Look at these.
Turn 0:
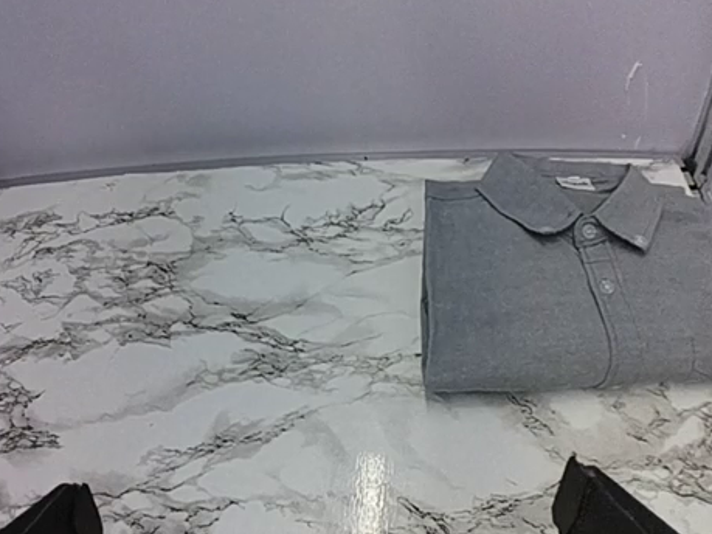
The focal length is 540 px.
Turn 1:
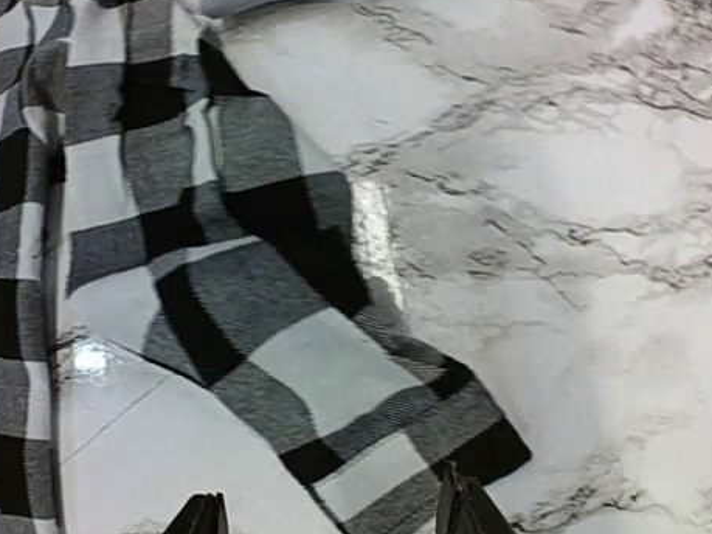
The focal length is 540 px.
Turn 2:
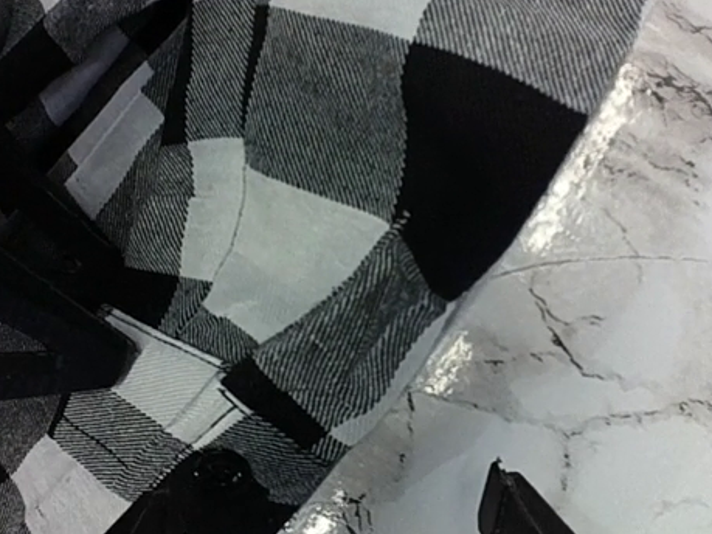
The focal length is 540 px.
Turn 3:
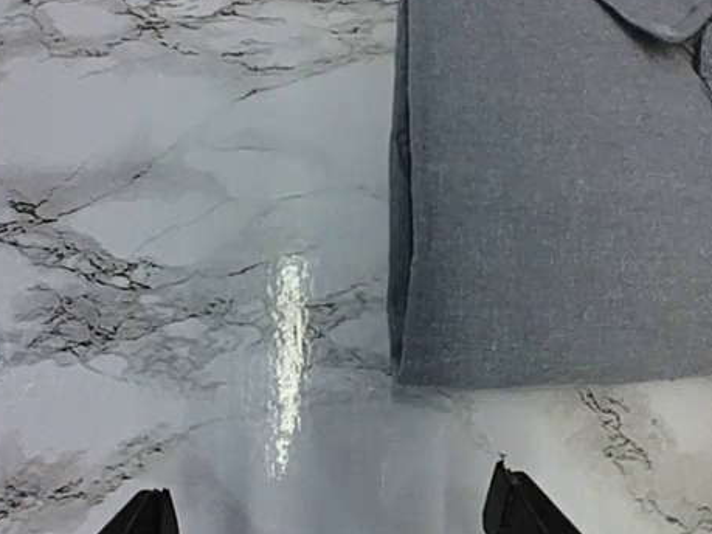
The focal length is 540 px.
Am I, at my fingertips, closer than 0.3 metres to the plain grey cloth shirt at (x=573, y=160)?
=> Yes
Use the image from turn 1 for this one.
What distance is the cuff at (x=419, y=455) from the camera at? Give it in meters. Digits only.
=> 0.165
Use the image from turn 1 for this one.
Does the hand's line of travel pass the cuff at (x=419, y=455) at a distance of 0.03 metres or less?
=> No
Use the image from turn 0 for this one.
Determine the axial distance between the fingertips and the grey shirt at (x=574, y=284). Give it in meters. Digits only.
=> 0.245
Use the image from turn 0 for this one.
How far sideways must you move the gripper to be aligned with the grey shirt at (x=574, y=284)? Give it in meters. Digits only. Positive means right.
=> 0.189
